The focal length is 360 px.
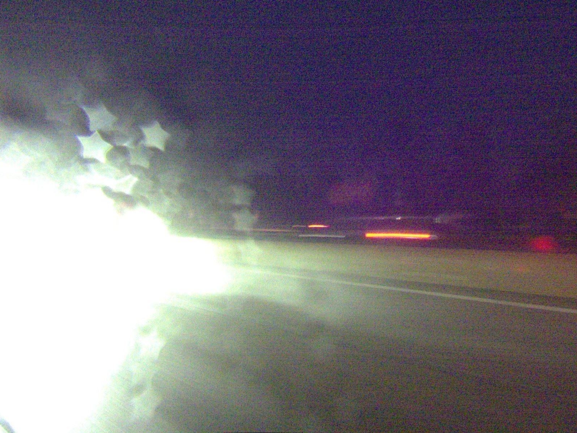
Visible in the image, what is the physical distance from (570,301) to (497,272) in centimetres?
129

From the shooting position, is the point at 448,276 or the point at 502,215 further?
the point at 502,215

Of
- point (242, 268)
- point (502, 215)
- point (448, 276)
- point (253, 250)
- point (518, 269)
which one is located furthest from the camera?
point (502, 215)

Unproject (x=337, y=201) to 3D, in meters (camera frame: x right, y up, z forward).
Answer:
(1.54, 0.48, 11.56)

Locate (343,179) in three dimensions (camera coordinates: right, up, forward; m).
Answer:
(1.77, 1.15, 11.76)

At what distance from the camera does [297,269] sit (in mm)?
10863

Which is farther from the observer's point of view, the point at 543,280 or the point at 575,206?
the point at 575,206

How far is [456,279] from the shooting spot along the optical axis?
8.10m

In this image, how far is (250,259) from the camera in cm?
1221

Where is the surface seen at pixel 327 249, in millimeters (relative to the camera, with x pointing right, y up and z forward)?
(1118, -925, 10410)

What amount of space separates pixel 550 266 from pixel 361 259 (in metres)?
3.93

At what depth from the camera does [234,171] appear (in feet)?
7.18

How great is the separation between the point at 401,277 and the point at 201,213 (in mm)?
55760

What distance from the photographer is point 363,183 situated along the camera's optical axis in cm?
1147

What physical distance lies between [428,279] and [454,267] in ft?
1.94

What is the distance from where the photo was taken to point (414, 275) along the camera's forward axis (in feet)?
28.6

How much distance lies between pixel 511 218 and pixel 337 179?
19.8 metres

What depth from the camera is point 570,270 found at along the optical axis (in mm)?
7024

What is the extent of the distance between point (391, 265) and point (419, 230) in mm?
8360

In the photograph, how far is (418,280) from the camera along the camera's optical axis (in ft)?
28.2

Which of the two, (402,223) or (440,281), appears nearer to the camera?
(440,281)

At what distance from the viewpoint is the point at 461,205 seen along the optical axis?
26767 millimetres

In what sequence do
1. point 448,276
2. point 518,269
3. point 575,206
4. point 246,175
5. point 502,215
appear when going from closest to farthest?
point 246,175 < point 518,269 < point 448,276 < point 502,215 < point 575,206
